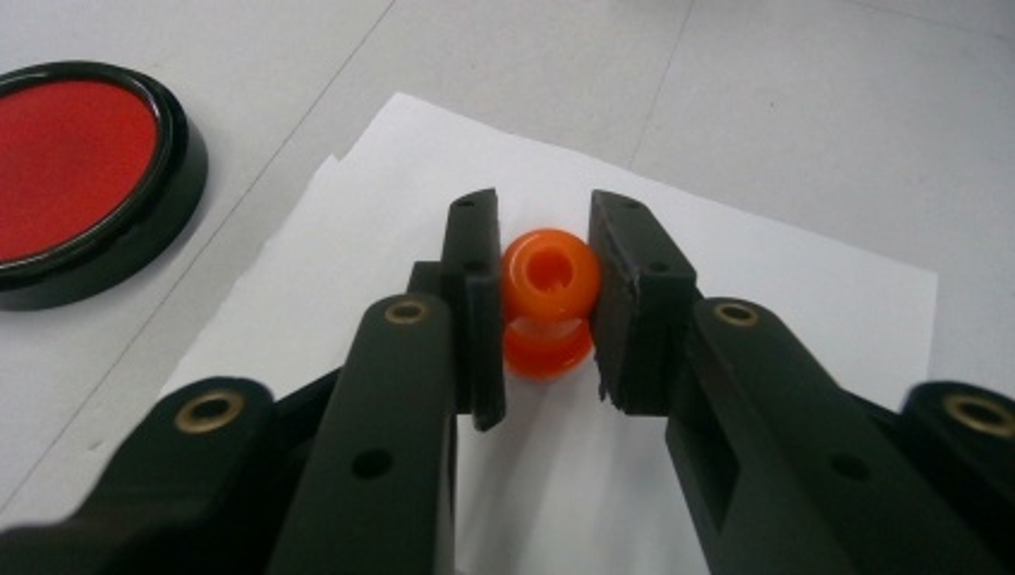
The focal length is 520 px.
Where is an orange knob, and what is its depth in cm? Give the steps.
Position in the image: (546, 264)
Opposite edges: (551, 231), (551, 377)
Span in the image = 377 - 231 = 146 px
True span ~ 3.1 cm
Distance = focal length * true span / span in the image = 520 * 3.1 / 146 = 11.0 cm
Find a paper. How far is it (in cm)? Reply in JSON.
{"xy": [573, 509], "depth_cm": 10.3}
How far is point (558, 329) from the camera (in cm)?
10.2
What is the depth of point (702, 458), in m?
0.075
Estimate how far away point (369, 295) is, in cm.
12.4
